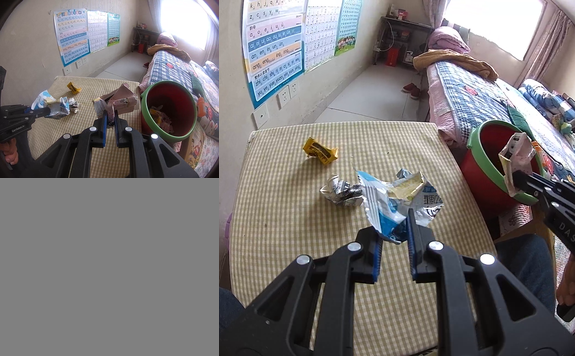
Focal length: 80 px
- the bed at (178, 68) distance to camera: 565 mm
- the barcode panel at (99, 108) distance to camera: 122 mm
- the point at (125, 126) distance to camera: 85 mm
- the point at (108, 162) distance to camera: 202 mm
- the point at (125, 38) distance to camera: 1561 mm
